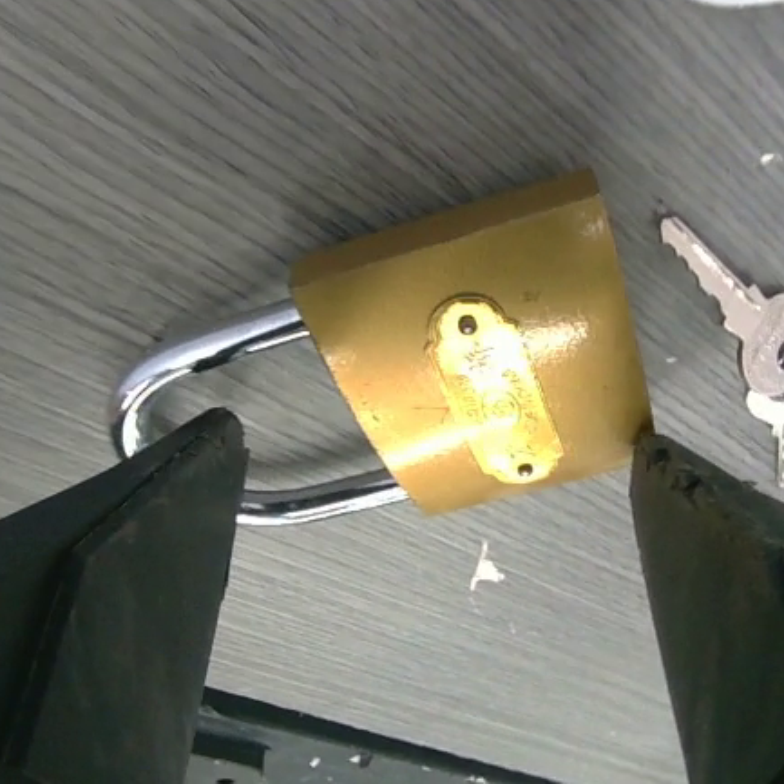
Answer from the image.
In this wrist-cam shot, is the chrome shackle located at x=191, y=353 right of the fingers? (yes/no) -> no
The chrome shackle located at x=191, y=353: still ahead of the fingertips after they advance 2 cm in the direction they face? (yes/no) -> no
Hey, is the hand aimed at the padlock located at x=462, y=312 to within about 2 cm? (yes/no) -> no
